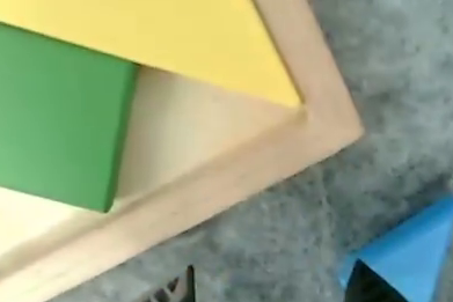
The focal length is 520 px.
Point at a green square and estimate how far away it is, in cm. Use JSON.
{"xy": [43, 103], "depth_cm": 11.6}
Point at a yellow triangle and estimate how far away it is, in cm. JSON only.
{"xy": [167, 6], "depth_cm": 10.9}
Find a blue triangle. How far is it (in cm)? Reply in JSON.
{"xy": [408, 255], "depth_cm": 13.1}
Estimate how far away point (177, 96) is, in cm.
12.4
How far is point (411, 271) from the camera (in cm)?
13.3
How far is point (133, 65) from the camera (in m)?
0.115
